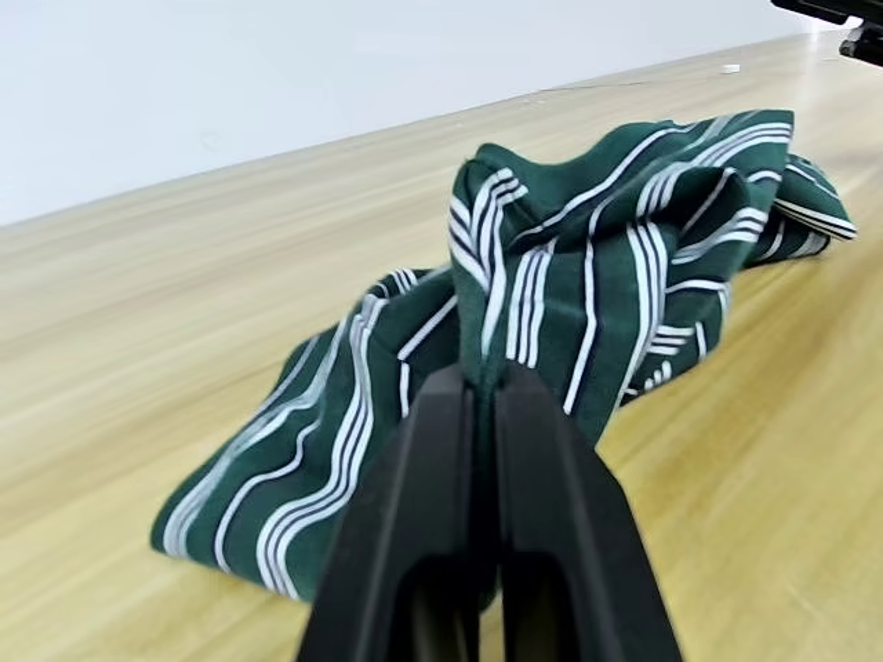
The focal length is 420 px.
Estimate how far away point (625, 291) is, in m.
0.144
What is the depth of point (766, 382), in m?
0.159
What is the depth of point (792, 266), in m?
0.216
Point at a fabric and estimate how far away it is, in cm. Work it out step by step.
Position in the image: (596, 262)
Opposite edges: (196, 560), (776, 110)
Size in pixels = √((776 − 196)² + (560 − 110)²) = 734 px
Real size ≈ 27.6 cm
Depth = focal length × real size / size in pixels = 420 × 27.6 / 734 = 15.8 cm
